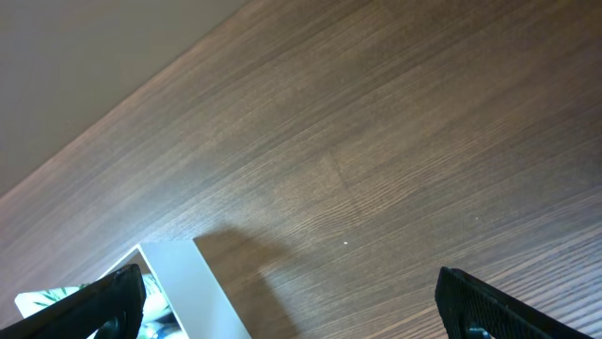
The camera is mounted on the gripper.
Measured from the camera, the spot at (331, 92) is 426 mm away.
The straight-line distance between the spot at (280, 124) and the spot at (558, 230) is 350 mm.
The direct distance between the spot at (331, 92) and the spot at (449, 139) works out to 164 mm.
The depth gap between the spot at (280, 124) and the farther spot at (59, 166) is 120 mm.
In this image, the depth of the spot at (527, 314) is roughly 64 mm.
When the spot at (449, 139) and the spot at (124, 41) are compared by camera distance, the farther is the spot at (124, 41).
